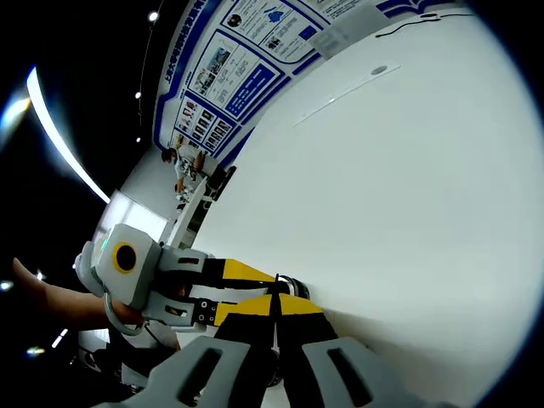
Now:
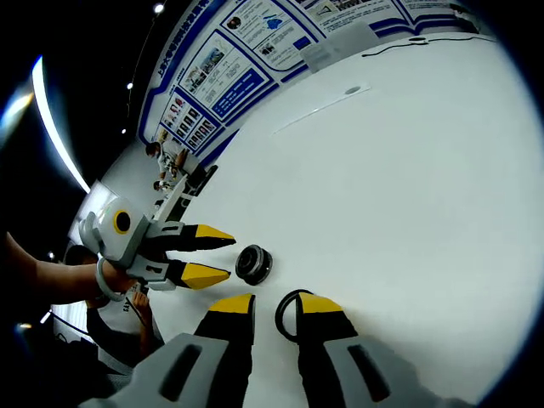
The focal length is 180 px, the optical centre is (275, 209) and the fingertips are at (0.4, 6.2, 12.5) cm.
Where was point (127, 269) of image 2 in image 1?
[141, 310]
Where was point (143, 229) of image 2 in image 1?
[153, 261]
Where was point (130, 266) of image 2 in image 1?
[144, 307]
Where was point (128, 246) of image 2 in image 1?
[137, 288]
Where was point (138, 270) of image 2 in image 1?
[155, 312]
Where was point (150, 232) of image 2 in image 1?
[164, 263]
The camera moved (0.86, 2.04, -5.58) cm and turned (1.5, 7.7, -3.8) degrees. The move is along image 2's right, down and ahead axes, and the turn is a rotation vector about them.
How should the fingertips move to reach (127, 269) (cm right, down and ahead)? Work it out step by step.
In image 1: (141, 310)
Lens distortion: too large to triangulate
Depth by eye: about 15.3 cm
Right of the camera: about -17.9 cm
Down from the camera: about 7.1 cm
Offset = (right, down, depth) - fingertips = (-17.9, 7.1, 15.3) - (0.4, 6.2, 12.5) = (-18.3, 0.9, 2.8) cm
Would the fingertips close on that exact spot? no
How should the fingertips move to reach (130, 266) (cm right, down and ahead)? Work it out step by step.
In image 1: (144, 307)
Lens distortion: too large to triangulate
Depth by eye: about 15.5 cm
Right of the camera: about -17.3 cm
Down from the camera: about 6.7 cm
Offset = (right, down, depth) - fingertips = (-17.3, 6.7, 15.5) - (0.4, 6.2, 12.5) = (-17.7, 0.5, 3.0) cm
Would the fingertips close on that exact spot? no
